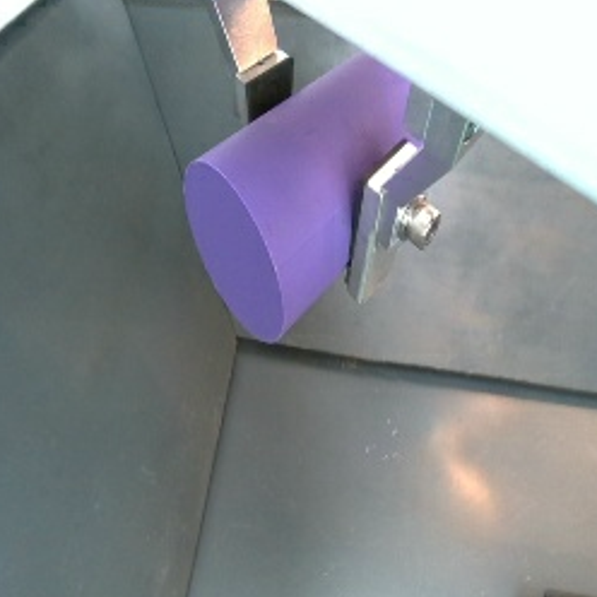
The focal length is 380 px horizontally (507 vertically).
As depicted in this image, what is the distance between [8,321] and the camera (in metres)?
0.18

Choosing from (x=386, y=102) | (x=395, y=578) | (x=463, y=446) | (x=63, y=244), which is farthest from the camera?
(x=463, y=446)

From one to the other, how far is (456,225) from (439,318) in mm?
57

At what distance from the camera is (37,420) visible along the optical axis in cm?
18.1

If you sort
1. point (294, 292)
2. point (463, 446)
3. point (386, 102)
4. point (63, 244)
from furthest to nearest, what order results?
1. point (463, 446)
2. point (63, 244)
3. point (386, 102)
4. point (294, 292)

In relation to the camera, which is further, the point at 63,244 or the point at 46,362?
the point at 63,244

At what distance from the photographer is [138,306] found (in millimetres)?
242

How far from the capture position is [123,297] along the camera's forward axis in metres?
0.24

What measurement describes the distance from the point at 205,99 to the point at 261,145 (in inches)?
7.76

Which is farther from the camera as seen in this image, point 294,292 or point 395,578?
point 395,578

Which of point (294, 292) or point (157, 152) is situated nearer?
point (294, 292)

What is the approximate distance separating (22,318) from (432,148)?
19.9 cm

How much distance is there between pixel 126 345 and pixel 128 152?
0.353 feet

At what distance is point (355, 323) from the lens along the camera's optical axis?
0.999ft

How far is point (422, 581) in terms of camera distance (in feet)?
0.79

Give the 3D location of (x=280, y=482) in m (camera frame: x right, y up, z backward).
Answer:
(-0.013, -0.098, -0.265)

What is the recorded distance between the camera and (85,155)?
237 mm

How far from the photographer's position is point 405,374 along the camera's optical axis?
313 mm

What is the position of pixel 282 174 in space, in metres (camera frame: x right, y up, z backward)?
(-0.005, 0.030, -0.122)

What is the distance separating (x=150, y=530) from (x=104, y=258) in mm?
126

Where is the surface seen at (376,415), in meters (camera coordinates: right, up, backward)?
(0.061, -0.068, -0.294)

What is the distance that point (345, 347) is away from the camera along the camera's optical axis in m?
0.31

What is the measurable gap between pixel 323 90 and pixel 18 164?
174 mm
